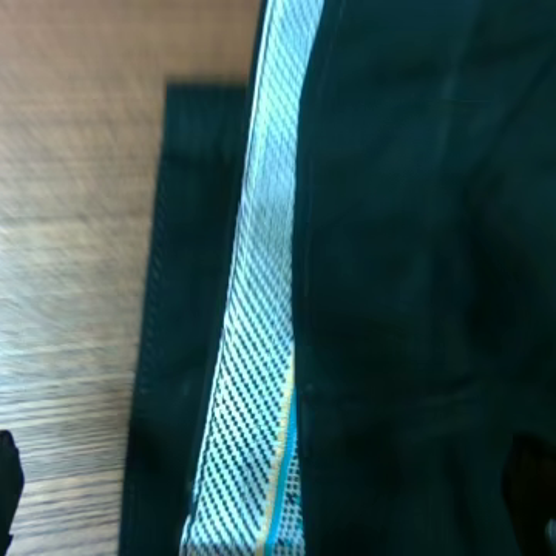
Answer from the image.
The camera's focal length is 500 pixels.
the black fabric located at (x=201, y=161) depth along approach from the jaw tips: 8.1 cm
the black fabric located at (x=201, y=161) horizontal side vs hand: left
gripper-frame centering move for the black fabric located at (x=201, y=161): left: 1.9 cm / up: 3.8 cm
